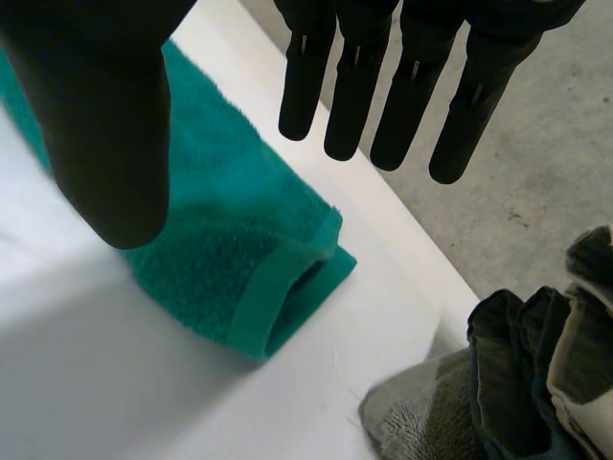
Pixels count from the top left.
What's the distance from my viewpoint to the spot at pixel (413, 162), in cm?
Around 54.9 cm.
From where this photo was taken, how far away is the spot at pixel (535, 288), in cm?
Somewhere near 50.6 cm.
Could you work out the distance between the spot at pixel (413, 162) and the spot at pixel (546, 100), in cm?
Around 17.6 cm.
How far back from the lens is the spot at pixel (374, 405), in cm?
That's 21.5 cm.
